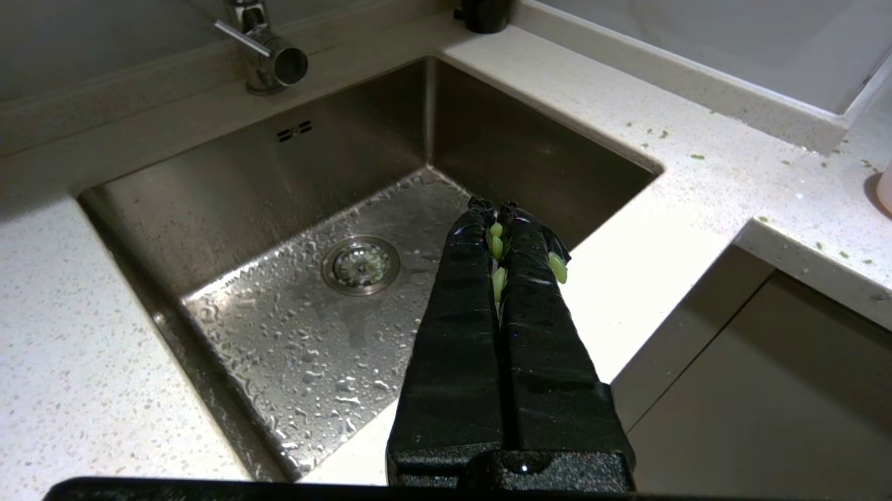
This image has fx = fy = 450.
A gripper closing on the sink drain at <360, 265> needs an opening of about 11.2cm.
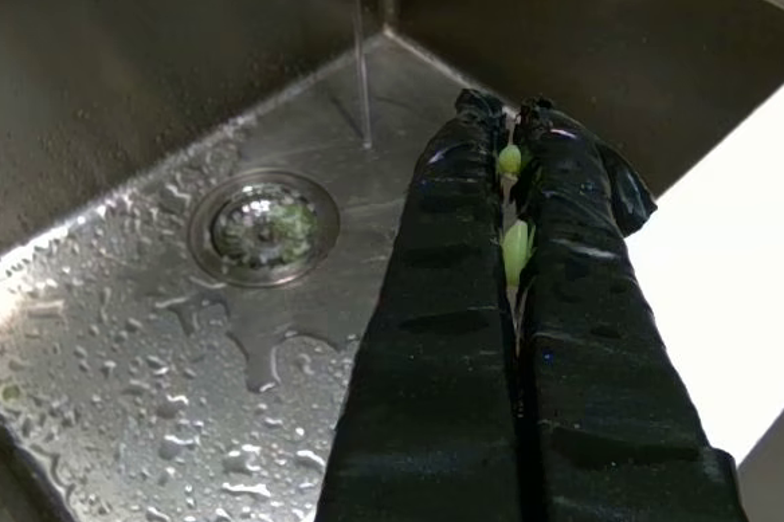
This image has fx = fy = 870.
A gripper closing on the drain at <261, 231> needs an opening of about 11.3cm.
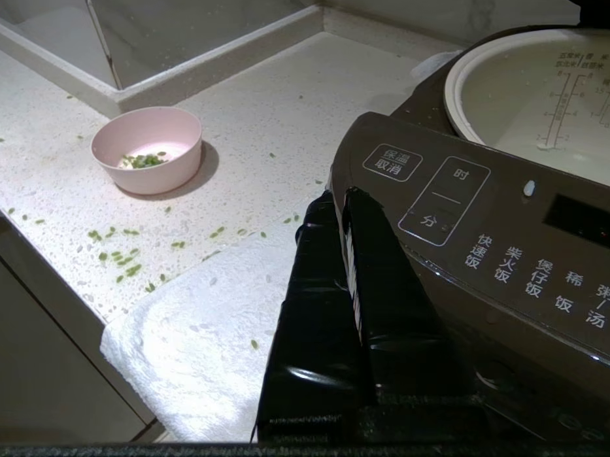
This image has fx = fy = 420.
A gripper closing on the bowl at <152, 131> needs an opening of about 11.9cm.
